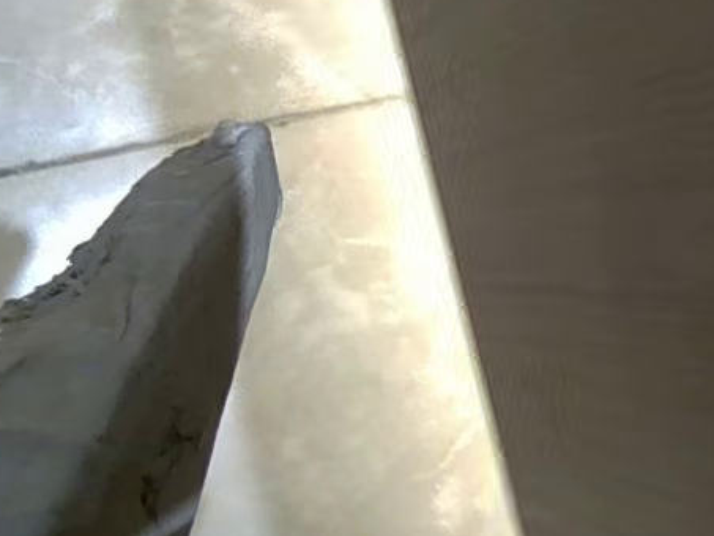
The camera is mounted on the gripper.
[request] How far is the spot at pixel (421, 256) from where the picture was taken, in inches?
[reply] 24.4
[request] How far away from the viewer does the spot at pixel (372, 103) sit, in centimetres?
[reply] 60.8
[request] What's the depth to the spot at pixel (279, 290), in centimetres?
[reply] 59.9
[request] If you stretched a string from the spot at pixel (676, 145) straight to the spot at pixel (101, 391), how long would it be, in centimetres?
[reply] 17.9
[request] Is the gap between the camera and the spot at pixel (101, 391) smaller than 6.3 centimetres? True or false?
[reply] false
